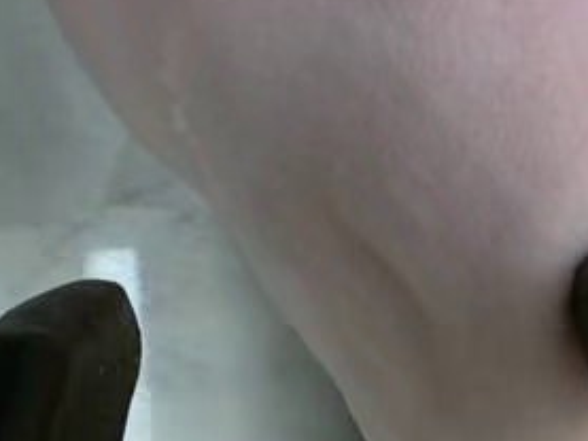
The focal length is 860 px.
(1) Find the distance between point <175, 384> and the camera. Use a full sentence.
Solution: The range from the camera to point <175, 384> is 701 millimetres.
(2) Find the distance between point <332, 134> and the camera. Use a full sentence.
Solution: The range from the camera to point <332, 134> is 106 millimetres.
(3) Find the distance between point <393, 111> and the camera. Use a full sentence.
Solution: The range from the camera to point <393, 111> is 100 millimetres.
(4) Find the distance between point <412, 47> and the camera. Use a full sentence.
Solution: The range from the camera to point <412, 47> is 98 millimetres.
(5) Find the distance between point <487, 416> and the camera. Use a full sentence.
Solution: The range from the camera to point <487, 416> is 107 millimetres.
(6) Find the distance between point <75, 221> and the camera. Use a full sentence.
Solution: The range from the camera to point <75, 221> is 690 millimetres.
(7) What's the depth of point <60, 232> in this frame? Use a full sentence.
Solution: The camera sees point <60, 232> at a depth of 684 millimetres.
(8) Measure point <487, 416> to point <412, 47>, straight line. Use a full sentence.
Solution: The distance separating point <487, 416> and point <412, 47> is roughly 46 millimetres.
